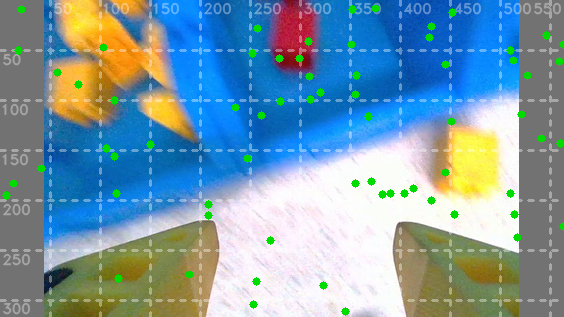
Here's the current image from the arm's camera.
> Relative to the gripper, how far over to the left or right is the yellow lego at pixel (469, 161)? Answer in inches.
Roughly 4.3 inches right.
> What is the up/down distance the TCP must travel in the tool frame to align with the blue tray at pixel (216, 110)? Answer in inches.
You need 0.4 inches up.
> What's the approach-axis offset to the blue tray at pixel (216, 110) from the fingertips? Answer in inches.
2.8 inches.
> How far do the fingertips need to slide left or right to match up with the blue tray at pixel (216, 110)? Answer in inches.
Maybe 1.7 inches left.
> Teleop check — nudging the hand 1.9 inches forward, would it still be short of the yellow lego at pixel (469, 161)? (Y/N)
Y
